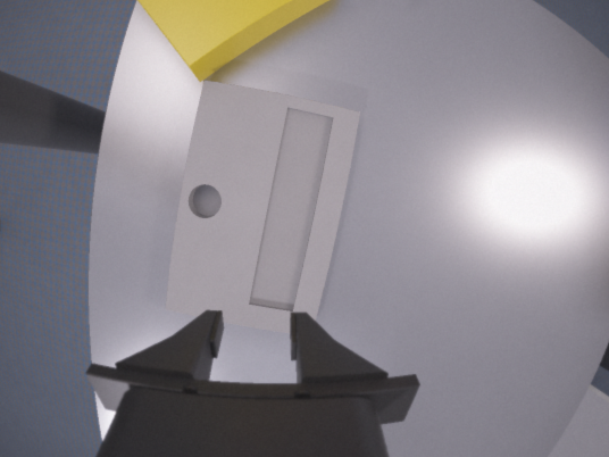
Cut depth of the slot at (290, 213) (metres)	0.004
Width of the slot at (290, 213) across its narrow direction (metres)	0.039
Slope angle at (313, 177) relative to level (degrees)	0
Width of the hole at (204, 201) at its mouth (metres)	0.028
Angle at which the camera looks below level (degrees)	78
